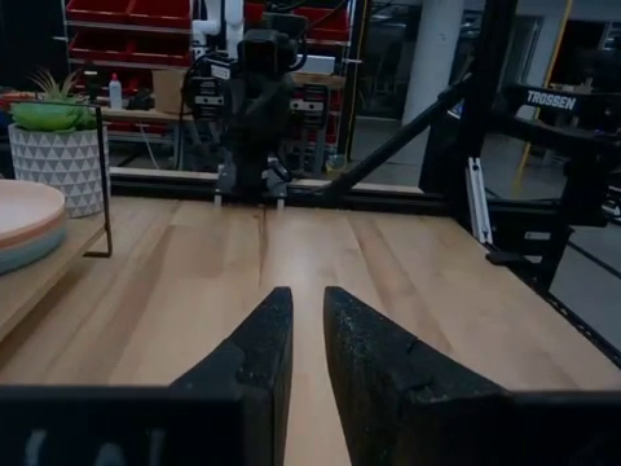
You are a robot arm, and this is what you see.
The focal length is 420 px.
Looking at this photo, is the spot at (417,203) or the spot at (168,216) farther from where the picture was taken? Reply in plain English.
Checking the spot at (417,203) against the spot at (168,216), the farther from the camera turns out to be the spot at (417,203).

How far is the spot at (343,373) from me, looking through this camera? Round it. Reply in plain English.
In this image, the depth of the spot at (343,373) is roughly 3 inches.

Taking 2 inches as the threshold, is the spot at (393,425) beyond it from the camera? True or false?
true

